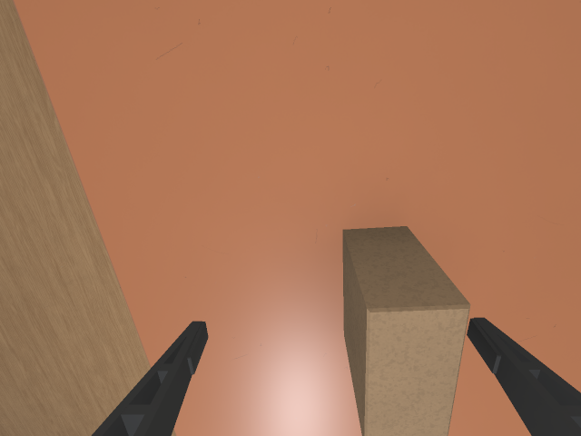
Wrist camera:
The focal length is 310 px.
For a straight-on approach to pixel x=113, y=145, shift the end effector 9.4 centimeters left and 6.6 centimeters up.
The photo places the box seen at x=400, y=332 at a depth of 9.0 centimeters.
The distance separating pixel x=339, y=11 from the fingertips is 11.9 centimeters.
